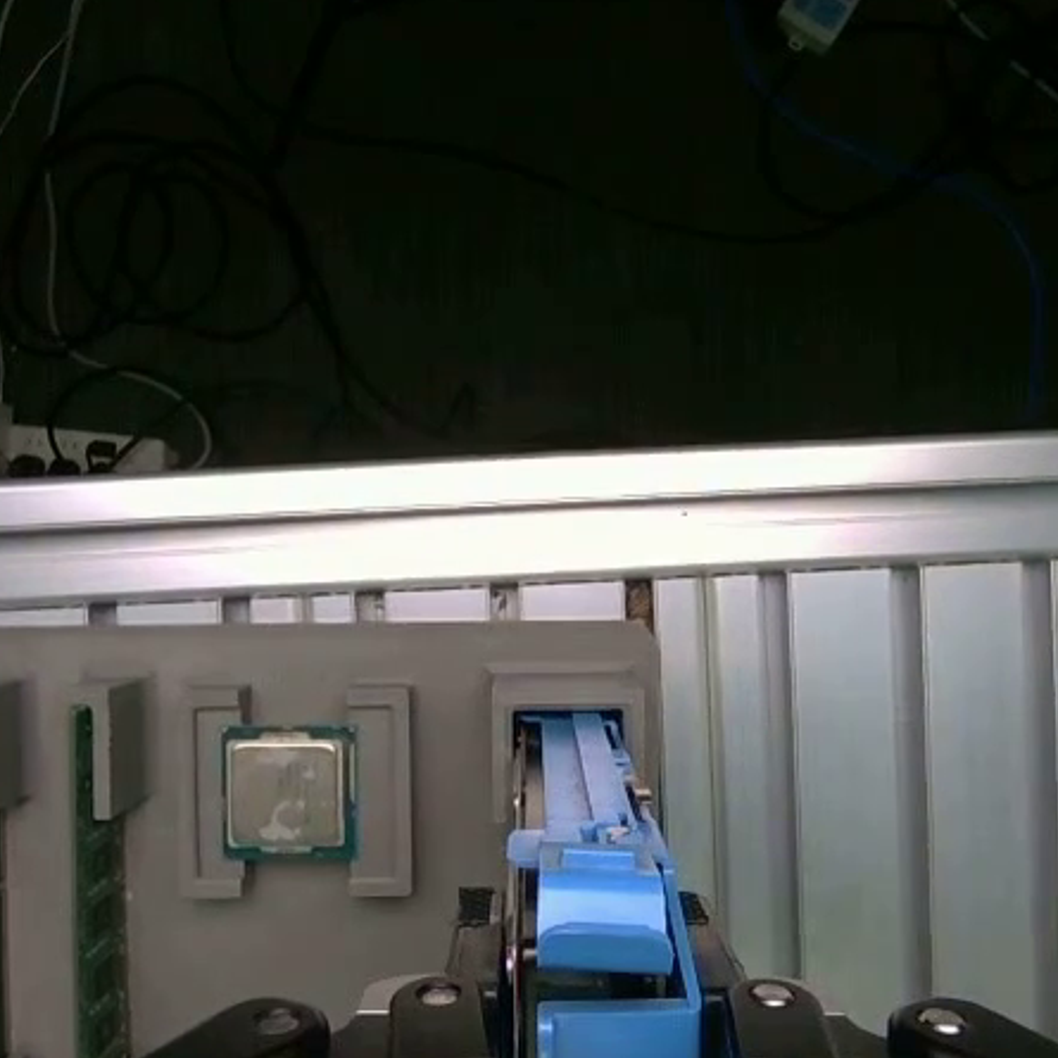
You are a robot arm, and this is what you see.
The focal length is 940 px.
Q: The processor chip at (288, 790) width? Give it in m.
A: 0.035 m
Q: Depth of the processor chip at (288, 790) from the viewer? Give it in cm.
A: 26.2 cm
